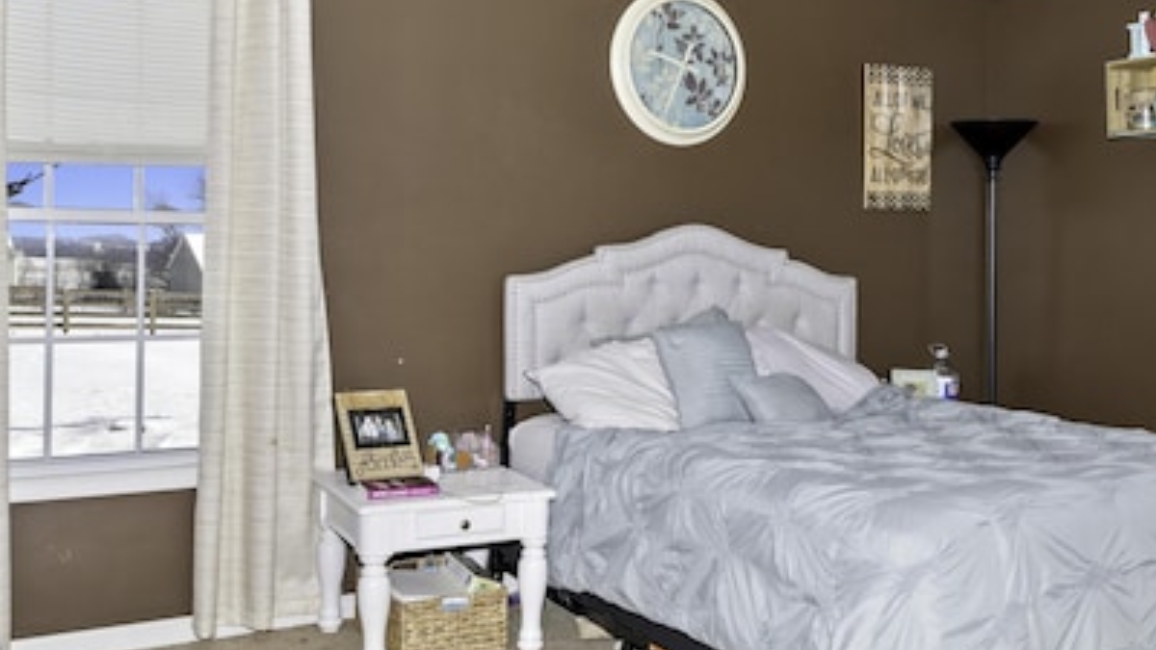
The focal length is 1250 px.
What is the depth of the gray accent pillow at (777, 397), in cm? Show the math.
Edges: (741, 400), (825, 400)
True size: about 28.9 cm
Size in the image = 825 - 741 = 84 px
Distance = focal length * true size / size in the image = 1250 * 28.9 / 84 = 430.1 cm
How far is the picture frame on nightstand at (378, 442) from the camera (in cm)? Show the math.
Edges: (372, 390), (385, 481)
True size: about 30.7 cm
Size in the image = sqrt((385 - 372)^2 + (481 - 390)^2) = 92 px
Distance = focal length * true size / size in the image = 1250 * 30.7 / 92 = 417.1 cm
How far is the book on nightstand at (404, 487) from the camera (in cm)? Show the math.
Edges: (362, 489), (439, 484)
True size: about 24.6 cm
Size in the image = sqrt((439 - 362)^2 + (489 - 484)^2) = 77 px
Distance = focal length * true size / size in the image = 1250 * 24.6 / 77 = 399.4 cm
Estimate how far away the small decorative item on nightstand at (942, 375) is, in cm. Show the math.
Edges: (941, 342), (947, 400)
True size: about 24.6 cm
Size in the image = sqrt((947 - 941)^2 + (400 - 342)^2) = 58 px
Distance = focal length * true size / size in the image = 1250 * 24.6 / 58 = 530.2 cm
